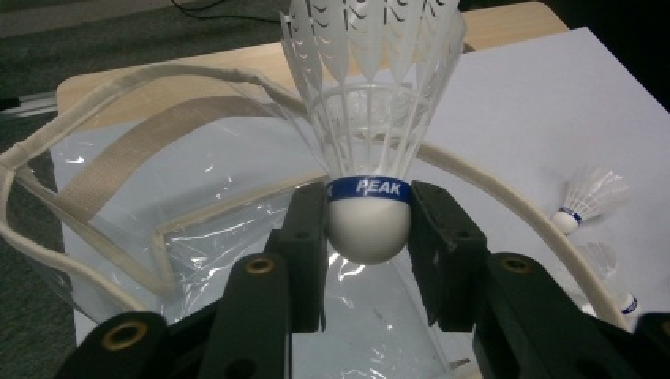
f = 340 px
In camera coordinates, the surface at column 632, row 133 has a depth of 19.4 inches.
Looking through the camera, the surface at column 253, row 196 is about 13.7 inches away.
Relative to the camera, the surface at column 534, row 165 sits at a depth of 17.2 inches.
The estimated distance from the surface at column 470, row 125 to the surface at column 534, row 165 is 3.8 inches.
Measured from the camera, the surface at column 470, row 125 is 17.6 inches away.
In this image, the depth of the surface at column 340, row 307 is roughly 12.7 inches.
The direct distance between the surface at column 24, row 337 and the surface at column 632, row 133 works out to 52.1 inches.
